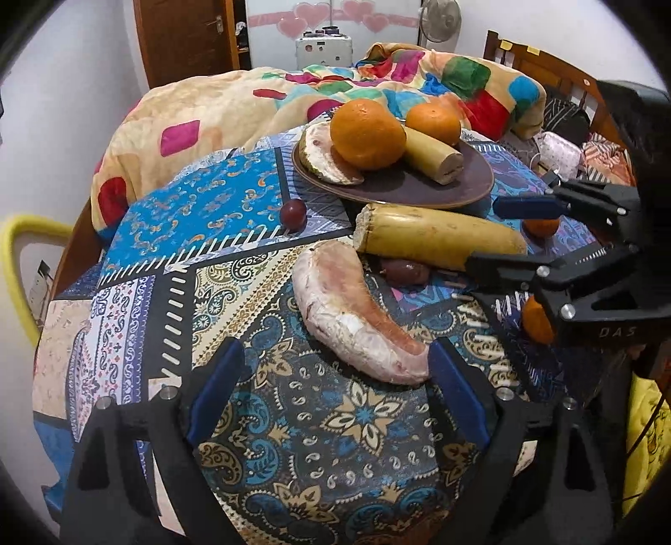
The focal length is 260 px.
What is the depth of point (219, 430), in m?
0.10
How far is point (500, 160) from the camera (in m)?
0.26
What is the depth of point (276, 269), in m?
0.16
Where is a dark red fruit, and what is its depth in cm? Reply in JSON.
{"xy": [294, 211], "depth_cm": 17.8}
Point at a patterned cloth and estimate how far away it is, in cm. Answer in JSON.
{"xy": [180, 122], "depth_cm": 41.0}
